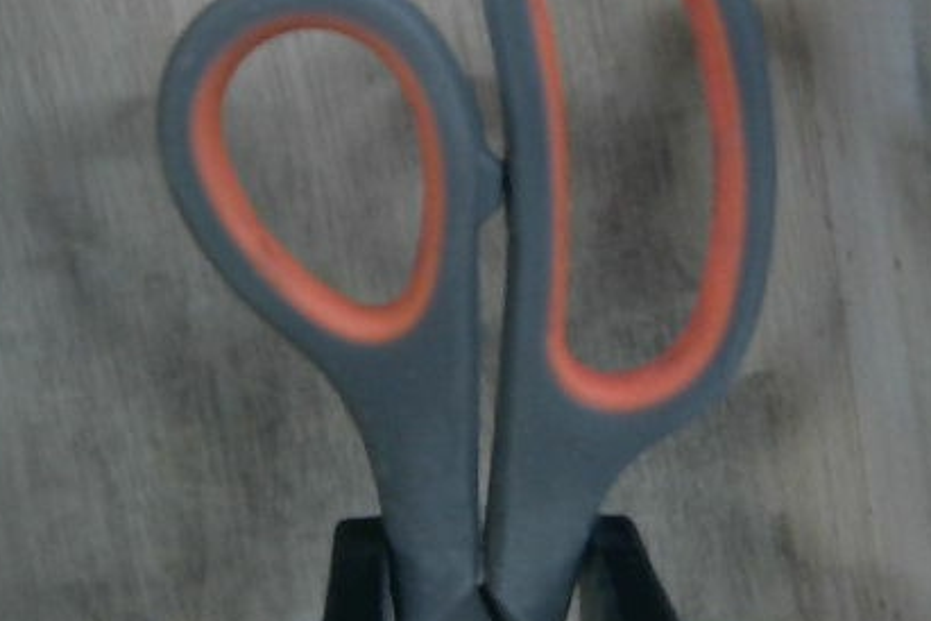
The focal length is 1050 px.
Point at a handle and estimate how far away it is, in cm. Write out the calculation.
Pixel: (574, 422)
Edge pixels: (511, 259), (767, 258)
Size in the image = sqrt((767 - 511)**2 + (259 - 258)**2) = 256 px
Real size ~ 3.6 cm
Distance from the camera = focal length * real size / size in the image = 1050 * 3.6 / 256 = 14.8 cm
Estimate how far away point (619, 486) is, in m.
0.18
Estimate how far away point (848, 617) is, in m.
0.19
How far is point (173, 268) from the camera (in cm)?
17.9
